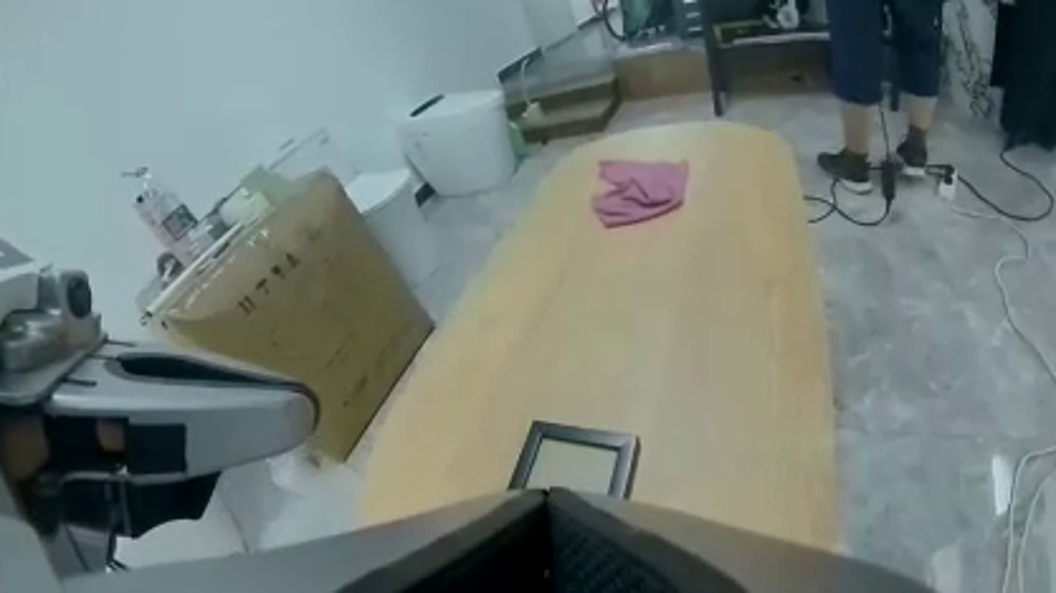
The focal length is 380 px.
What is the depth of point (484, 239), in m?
1.69
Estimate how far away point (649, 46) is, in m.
2.21
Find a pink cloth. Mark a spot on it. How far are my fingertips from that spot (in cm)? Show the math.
Where the fingertips would meet: pixel (521, 493), depth ~ 10.7 cm
Pink cloth: pixel (641, 191), depth ~ 60.6 cm
Forward = object depth - fingertip depth = 60.6 - 10.7 = 49.9 cm
Right of the fingertips ~ 16.7 cm
Down from the fingertips ~ -25.6 cm
Distance = sqrt(forward**2 + right**2 + down**2) = sqrt(49.9**2 + 16.7**2 + (-25.6)**2) = 58.5 cm
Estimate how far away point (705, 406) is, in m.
0.35
